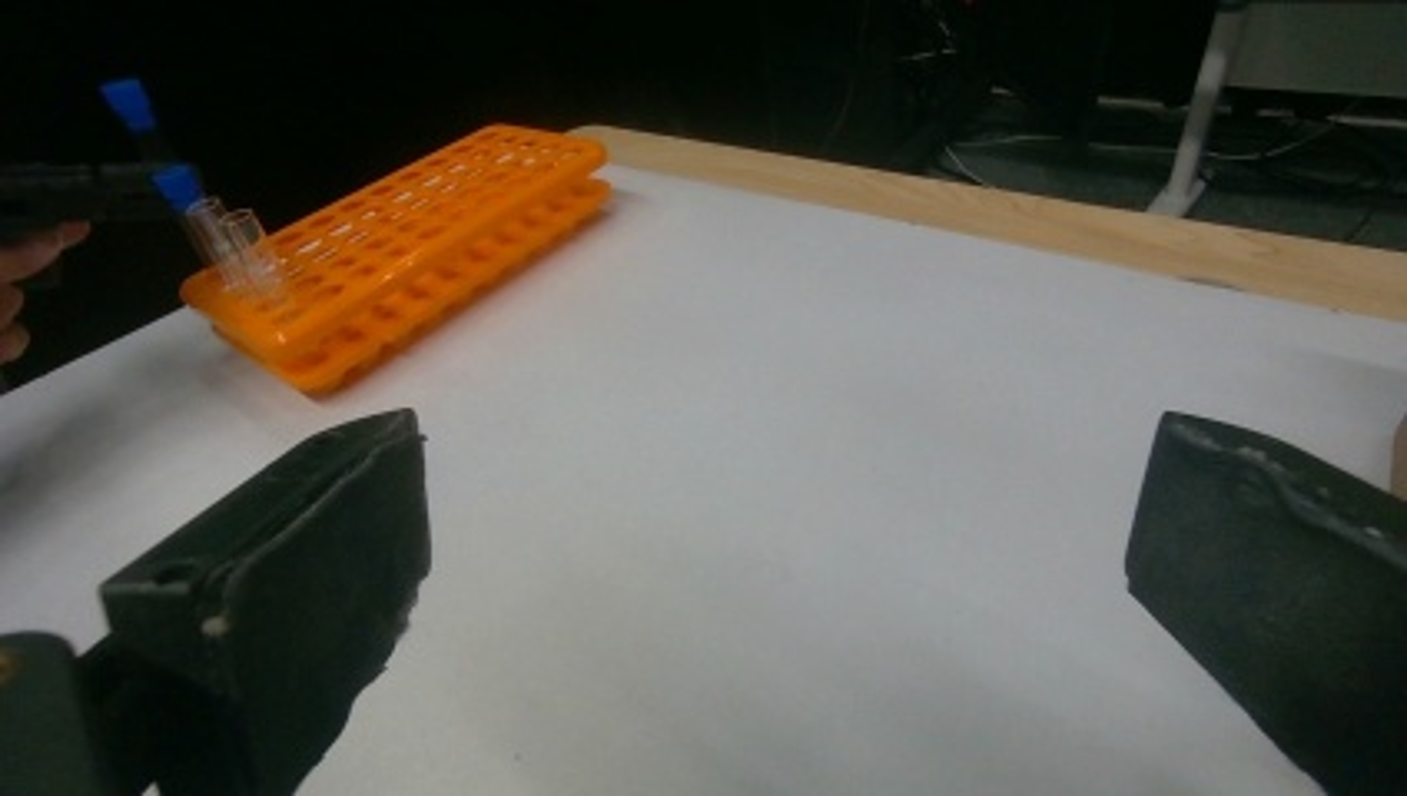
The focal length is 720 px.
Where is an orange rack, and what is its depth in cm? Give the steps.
Location: (423, 240)
Edge pixels: (237, 347), (605, 155)
Apparent size = √((605 − 237)² + (347 − 155)²) = 415 px
Physical size ≈ 24.1 cm
Depth = focal length × physical size / apparent size = 720 × 24.1 / 415 = 41.8 cm
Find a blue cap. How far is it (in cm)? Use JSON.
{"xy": [177, 184], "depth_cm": 34.1}
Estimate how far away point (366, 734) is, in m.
0.236
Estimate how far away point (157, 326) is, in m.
0.478
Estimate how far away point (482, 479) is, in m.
0.319
